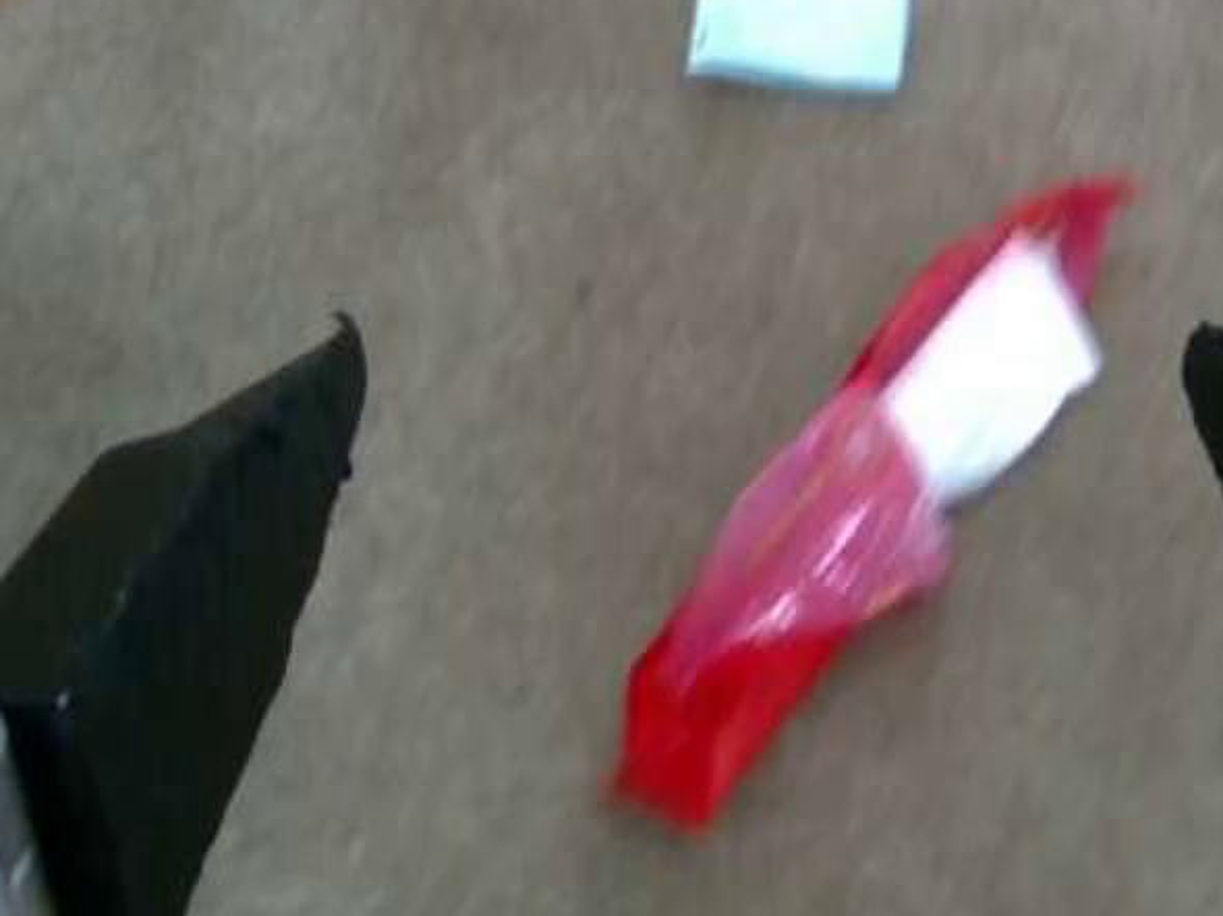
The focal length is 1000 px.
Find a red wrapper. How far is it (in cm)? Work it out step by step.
Position in the image: (832, 539)
Edge pixels: (805, 431), (946, 544)
Span in pixels = sqrt((946 - 805)^2 + (544 - 431)^2) = 181 px
Real span ≈ 5.6 cm
Distance from the camera = focal length * real span / span in pixels = 1000 * 5.6 / 181 = 30.9 cm
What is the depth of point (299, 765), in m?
0.361
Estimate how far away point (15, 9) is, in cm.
54.4
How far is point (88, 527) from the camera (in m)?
0.082
